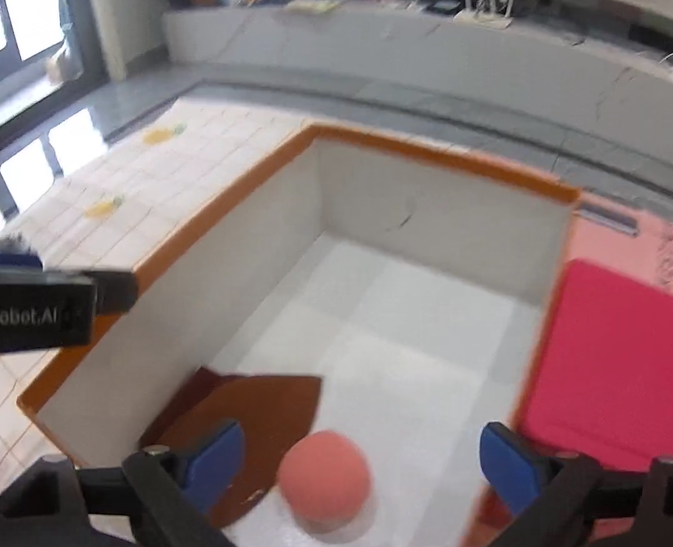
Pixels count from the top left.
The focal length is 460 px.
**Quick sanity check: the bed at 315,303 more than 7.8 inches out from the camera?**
Can't see any bed.

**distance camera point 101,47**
About 79.4 inches.

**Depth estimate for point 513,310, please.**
About 13.7 inches.

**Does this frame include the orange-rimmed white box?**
Yes.

